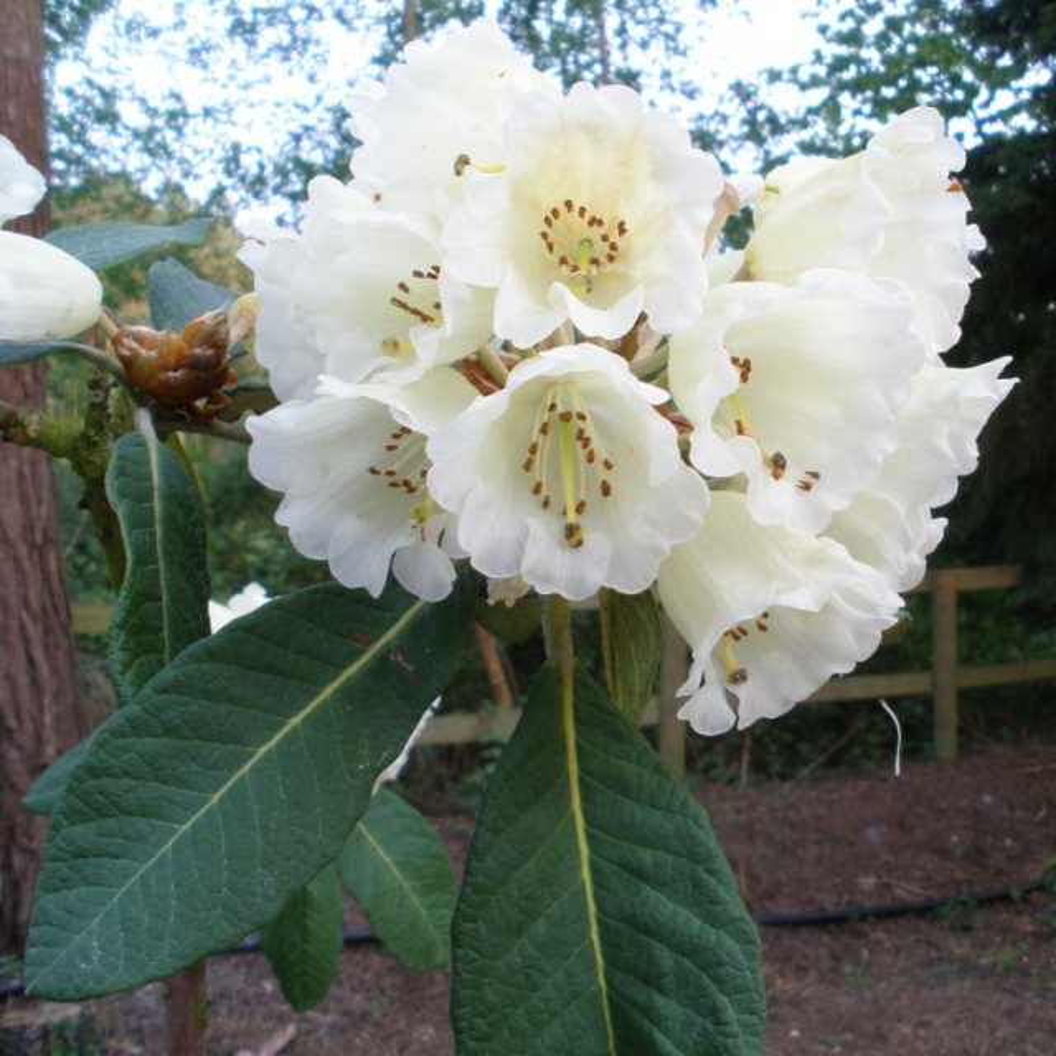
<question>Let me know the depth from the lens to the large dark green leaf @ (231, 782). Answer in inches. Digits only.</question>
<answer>18</answer>
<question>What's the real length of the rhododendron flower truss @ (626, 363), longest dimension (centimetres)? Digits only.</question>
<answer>18</answer>
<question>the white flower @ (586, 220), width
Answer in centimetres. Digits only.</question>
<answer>7</answer>
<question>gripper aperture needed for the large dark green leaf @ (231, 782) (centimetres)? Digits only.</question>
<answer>6</answer>
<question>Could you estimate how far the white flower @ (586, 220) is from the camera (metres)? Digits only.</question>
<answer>0.45</answer>
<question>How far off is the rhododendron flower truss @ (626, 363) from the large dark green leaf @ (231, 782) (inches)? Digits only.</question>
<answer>6</answer>
